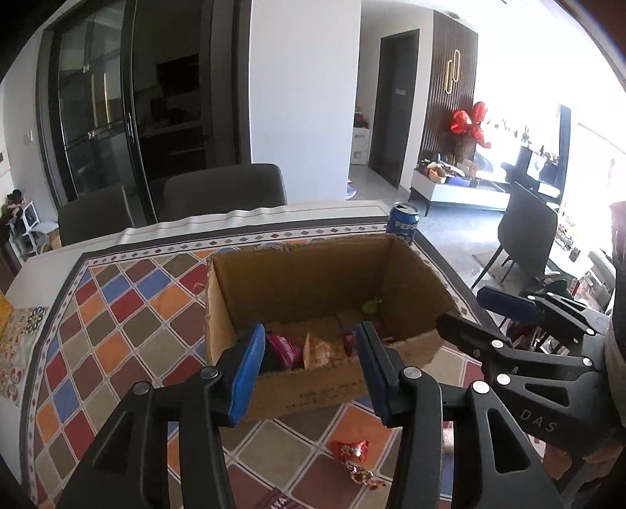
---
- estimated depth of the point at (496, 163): 227 cm
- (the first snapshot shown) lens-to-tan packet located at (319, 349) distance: 28 cm
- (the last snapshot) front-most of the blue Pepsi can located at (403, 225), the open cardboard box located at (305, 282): the open cardboard box
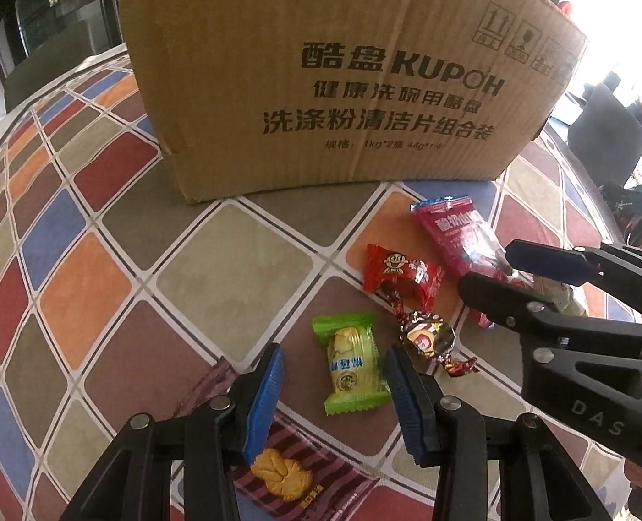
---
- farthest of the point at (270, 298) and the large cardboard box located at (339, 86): the point at (270, 298)
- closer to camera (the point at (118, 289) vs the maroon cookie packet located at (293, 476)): the maroon cookie packet located at (293, 476)
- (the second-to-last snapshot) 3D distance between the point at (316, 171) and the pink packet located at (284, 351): 131 cm
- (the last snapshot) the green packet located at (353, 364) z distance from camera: 11 cm
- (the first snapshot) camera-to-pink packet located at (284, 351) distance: 27 cm
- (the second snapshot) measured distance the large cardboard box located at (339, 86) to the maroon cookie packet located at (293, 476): 16 cm
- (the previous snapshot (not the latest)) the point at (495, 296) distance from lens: 15 cm
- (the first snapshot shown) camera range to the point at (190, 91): 222 cm
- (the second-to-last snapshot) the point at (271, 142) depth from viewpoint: 120 cm
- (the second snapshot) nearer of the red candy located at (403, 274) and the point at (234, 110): the point at (234, 110)
